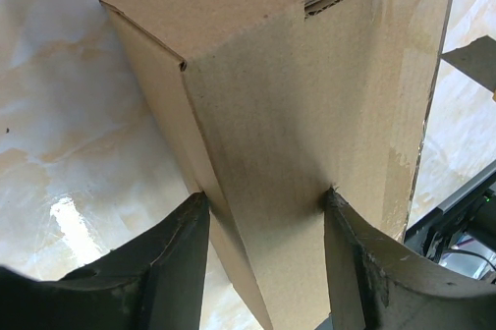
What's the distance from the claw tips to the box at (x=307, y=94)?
6.0 cm
